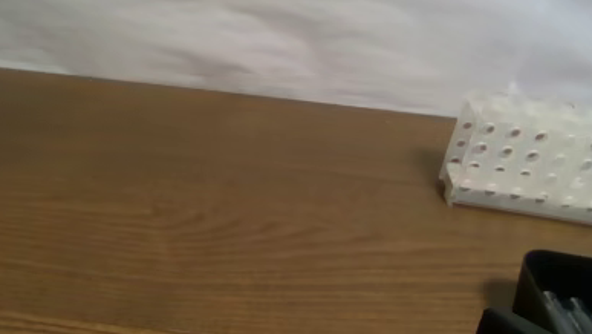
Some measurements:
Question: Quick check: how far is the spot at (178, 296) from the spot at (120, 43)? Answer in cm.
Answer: 38.9 centimetres

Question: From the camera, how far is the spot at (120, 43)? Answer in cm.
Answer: 60.0 centimetres

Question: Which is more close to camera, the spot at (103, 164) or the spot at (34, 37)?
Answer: the spot at (103, 164)

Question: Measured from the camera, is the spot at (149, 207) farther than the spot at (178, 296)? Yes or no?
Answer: yes

